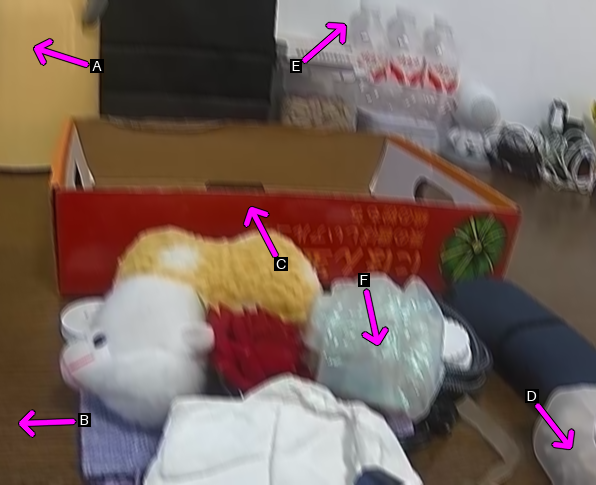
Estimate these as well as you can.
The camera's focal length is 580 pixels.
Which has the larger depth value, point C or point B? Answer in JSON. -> {"result": "point C"}
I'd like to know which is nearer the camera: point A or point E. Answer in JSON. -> {"result": "point A"}
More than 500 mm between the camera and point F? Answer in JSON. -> {"result": false}
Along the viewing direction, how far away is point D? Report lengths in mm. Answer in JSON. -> {"result_mm": 239}
